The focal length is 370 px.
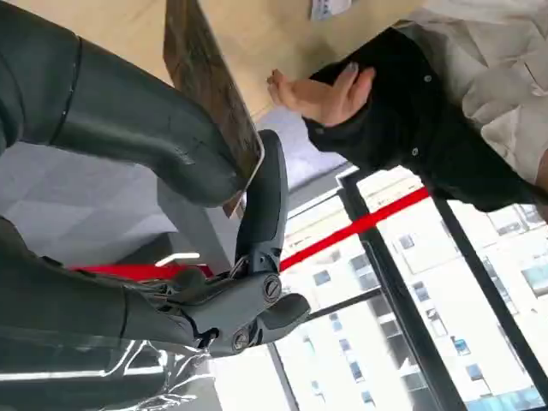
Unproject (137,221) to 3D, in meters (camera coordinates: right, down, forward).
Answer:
(-1.062, 0.123, 2.794)

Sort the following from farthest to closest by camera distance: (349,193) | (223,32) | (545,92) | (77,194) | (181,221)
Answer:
(349,193), (77,194), (181,221), (545,92), (223,32)

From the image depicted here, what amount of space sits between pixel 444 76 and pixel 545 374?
2.925 metres

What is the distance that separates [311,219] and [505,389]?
88.48 inches

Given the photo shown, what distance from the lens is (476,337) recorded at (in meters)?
2.988

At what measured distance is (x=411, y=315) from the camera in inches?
124.88

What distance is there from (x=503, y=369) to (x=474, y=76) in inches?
115.42

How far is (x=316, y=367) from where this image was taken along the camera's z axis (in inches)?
144.07

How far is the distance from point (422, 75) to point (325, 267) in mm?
3240

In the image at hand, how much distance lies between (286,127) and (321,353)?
2.372 metres

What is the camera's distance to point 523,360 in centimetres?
279.0

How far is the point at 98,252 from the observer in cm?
310.6

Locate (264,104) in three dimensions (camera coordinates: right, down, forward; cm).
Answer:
(-1.8, -16.8, 61.6)

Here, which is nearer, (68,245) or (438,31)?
(438,31)

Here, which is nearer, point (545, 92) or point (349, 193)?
point (545, 92)

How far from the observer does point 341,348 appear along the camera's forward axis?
357.7cm

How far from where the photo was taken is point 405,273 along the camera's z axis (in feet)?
10.957

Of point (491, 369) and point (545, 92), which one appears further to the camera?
point (491, 369)

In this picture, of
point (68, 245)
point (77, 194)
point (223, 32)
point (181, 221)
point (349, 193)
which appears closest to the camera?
point (223, 32)

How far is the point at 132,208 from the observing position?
2.542m

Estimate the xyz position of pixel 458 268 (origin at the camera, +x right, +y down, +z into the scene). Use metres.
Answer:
(1.505, 0.518, 3.147)

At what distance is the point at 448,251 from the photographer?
3.211 m

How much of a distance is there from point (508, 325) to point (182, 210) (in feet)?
8.973
